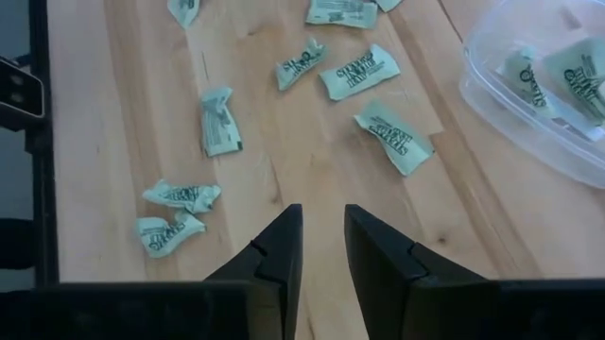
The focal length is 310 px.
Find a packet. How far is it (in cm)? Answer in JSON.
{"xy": [347, 79], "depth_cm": 24.7}
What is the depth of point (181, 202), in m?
0.23
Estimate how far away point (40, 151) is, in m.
0.27
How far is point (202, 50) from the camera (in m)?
0.28
